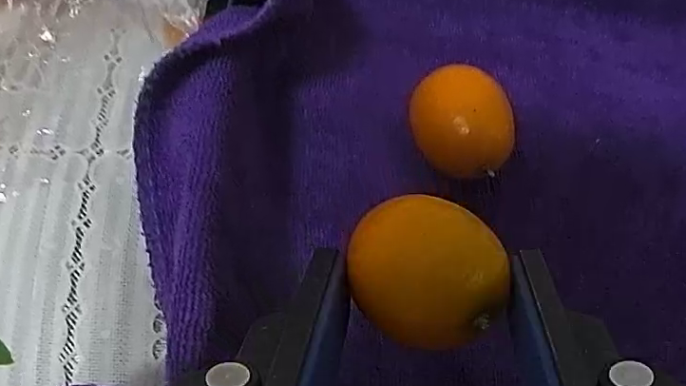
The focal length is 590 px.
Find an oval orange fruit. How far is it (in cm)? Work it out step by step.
Pixel: (428, 270)
Edges: (367, 212), (485, 330)
Size in pixels = √((485 - 367)² + (330 - 212)²) = 167 px
Actual size ≈ 3.3 cm
Depth = focal length × actual size / size in pixels = 590 × 3.3 / 167 = 11.7 cm
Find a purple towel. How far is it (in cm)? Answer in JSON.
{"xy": [665, 180], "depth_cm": 20.9}
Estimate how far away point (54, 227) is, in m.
0.144
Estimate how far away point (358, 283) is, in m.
0.111
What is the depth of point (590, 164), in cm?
20.4
